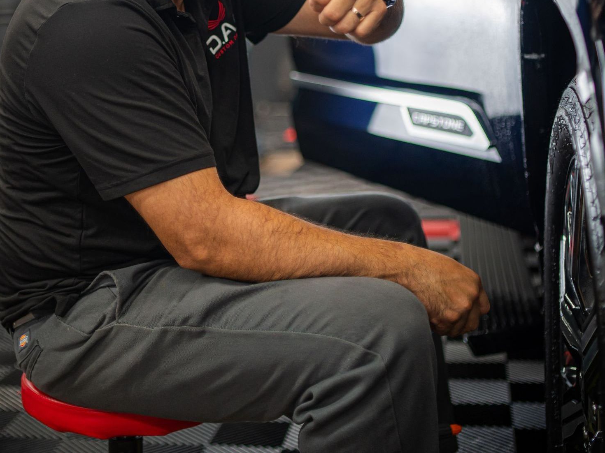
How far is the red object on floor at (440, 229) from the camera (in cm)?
300.4
